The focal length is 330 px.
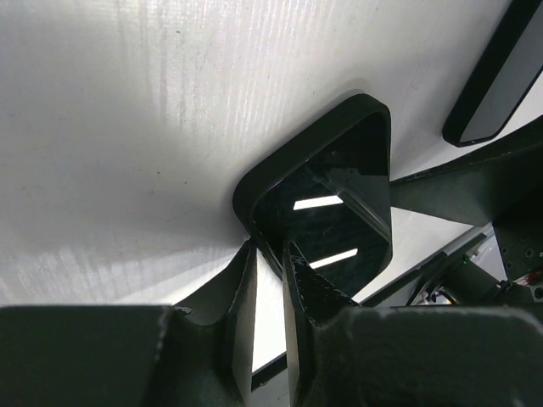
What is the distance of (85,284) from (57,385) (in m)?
0.090

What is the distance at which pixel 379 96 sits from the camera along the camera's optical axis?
0.145 metres

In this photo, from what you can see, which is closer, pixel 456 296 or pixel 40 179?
pixel 40 179

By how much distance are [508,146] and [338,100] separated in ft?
0.324

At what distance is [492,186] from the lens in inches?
6.96

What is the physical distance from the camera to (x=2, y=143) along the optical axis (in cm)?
7.1

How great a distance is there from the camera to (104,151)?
8.6 centimetres

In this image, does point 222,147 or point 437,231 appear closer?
point 222,147

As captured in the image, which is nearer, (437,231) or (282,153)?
(282,153)

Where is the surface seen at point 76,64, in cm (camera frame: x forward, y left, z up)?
(7.1, 4.2, 3.1)

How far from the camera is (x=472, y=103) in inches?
7.48

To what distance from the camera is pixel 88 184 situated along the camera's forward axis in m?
0.089

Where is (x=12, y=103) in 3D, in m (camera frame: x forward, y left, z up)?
(0.068, 0.054, 0.022)

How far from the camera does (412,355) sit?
0.030 m

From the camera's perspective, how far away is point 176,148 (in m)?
0.099

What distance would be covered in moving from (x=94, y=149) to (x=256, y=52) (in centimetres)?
5.2

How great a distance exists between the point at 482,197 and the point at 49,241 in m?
0.202

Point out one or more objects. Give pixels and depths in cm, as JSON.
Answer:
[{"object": "phone", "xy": [501, 77], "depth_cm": 18.4}]
